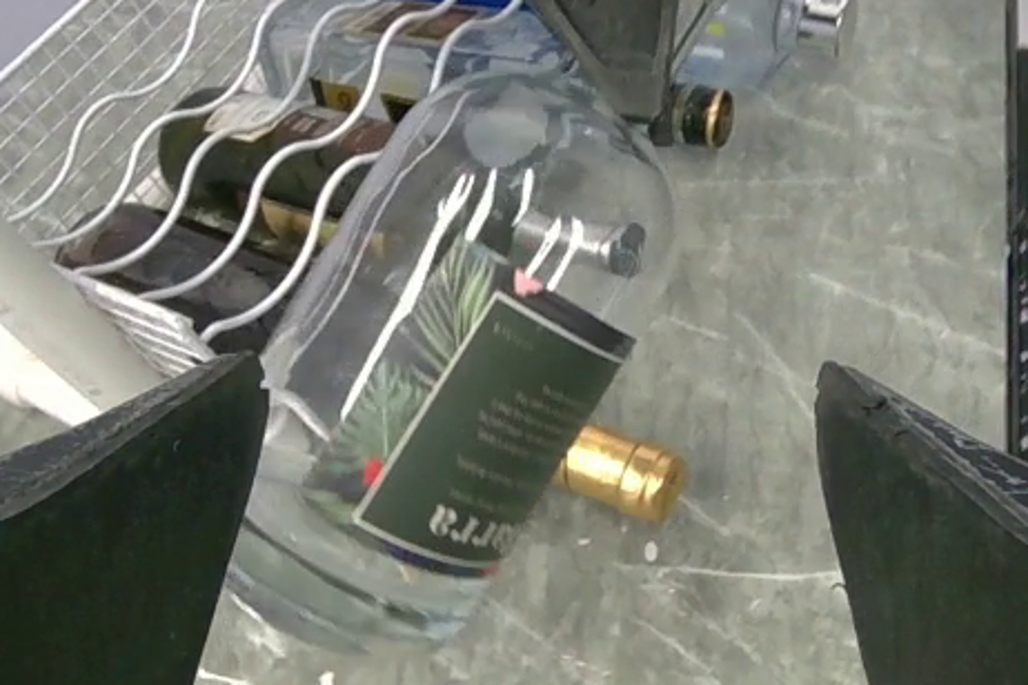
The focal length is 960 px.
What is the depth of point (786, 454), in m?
0.404
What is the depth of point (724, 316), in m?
0.453
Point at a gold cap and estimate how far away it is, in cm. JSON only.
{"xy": [621, 470], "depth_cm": 36.4}
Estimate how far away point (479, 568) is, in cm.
25.8
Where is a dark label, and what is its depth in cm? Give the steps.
Position in the image: (490, 374)
Endpoints: (385, 543), (541, 288)
Size in pixels = √((541 - 385)² + (543 - 288)²) = 299 px
Physical size ≈ 7.6 cm
Distance = focal length · physical size / size in pixels = 960 · 7.6 / 299 = 24.4 cm
